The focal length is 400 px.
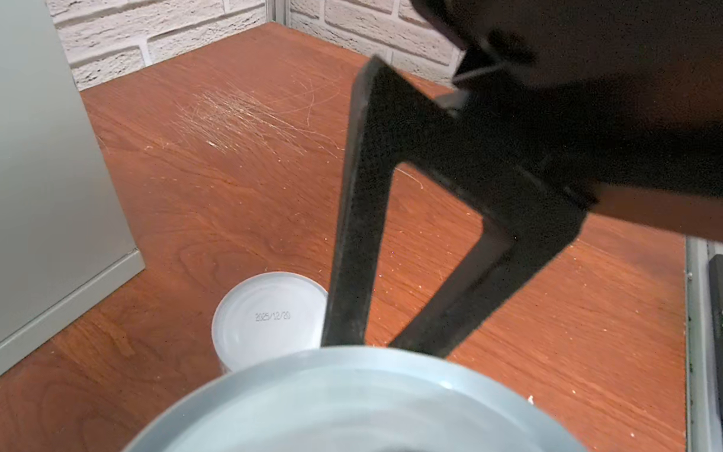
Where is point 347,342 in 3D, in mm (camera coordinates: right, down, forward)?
(-4, 27, 96)

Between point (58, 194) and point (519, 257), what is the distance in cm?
27.2

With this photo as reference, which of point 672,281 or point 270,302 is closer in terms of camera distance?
point 270,302

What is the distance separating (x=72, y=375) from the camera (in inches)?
10.41

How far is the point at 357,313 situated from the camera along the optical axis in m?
0.10

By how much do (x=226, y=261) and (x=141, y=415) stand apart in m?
0.13

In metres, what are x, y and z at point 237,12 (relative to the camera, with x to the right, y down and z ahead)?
(-0.221, -0.353, 0.726)

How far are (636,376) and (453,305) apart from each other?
0.31 metres

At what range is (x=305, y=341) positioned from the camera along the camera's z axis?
0.770 feet

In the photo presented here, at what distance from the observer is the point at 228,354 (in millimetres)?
222

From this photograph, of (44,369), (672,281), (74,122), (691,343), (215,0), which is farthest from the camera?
(215,0)

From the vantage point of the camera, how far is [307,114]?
1.769 ft

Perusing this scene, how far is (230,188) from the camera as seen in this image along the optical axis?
16.45 inches

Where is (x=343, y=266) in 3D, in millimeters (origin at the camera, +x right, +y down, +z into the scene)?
(-4, 9, 92)

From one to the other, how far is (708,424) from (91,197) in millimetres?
471

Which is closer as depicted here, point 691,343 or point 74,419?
point 74,419

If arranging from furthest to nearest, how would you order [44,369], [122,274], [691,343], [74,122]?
[691,343]
[122,274]
[44,369]
[74,122]

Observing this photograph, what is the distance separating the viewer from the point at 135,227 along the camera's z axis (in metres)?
0.36

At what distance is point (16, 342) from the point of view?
258mm

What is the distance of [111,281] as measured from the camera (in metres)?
0.31

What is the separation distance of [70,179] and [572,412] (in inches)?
14.74

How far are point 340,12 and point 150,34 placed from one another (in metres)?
0.32

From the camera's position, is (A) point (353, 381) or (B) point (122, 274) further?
(B) point (122, 274)
